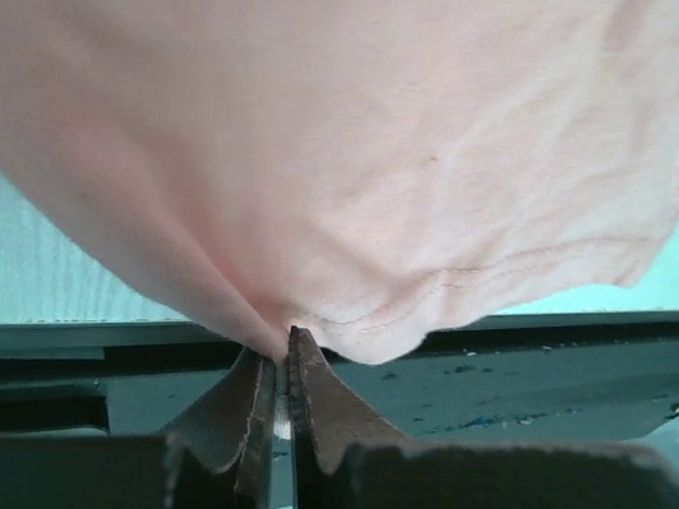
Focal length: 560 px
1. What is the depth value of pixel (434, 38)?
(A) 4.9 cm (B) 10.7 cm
B
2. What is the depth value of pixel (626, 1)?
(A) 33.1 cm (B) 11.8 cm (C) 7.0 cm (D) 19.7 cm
B
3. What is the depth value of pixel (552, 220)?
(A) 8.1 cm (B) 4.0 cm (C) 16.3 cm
C
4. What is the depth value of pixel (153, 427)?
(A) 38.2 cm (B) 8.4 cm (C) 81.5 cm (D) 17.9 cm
D
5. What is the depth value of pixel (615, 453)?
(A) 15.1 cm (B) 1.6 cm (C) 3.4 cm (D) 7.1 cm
C
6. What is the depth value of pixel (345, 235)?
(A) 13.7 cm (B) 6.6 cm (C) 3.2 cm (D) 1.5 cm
A
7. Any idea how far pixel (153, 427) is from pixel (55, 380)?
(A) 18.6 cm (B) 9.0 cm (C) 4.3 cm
C
